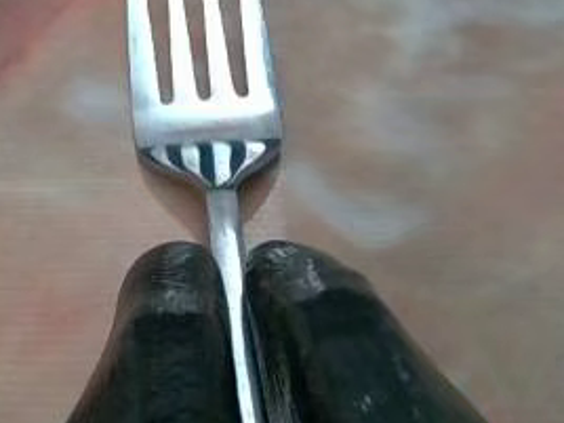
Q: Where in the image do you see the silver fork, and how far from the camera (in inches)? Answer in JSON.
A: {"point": [207, 121], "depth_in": 5.3}
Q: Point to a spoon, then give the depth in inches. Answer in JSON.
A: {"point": null, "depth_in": null}
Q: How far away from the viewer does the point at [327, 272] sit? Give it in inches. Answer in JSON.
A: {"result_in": 3.7}
